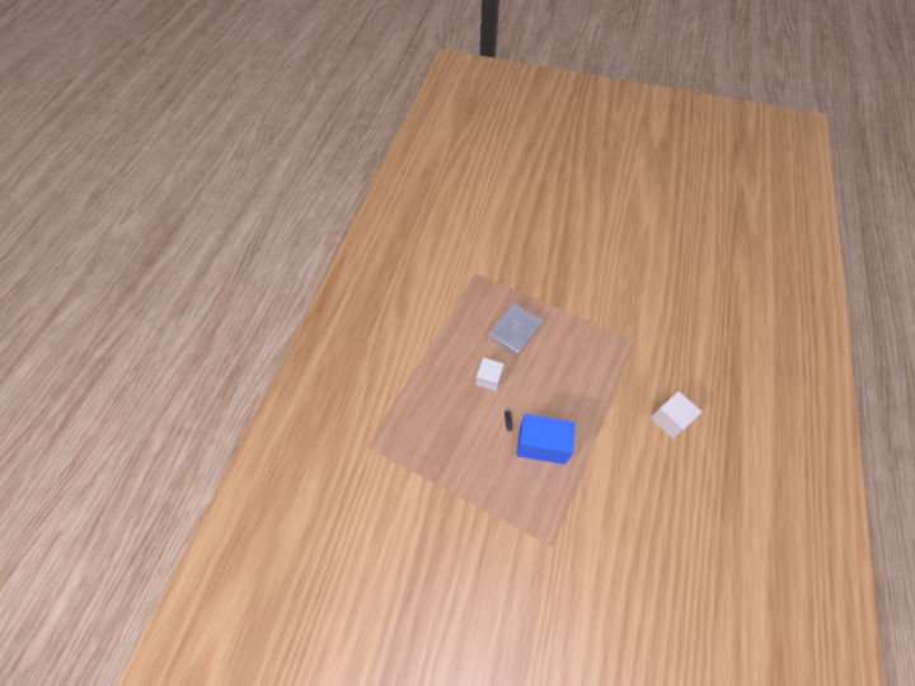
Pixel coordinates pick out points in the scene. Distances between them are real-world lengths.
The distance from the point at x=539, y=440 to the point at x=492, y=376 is 4.9 inches.
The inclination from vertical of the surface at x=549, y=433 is 90 deg.
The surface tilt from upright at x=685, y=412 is 90 deg.
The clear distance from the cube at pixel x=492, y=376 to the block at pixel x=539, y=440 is 2.6 inches.
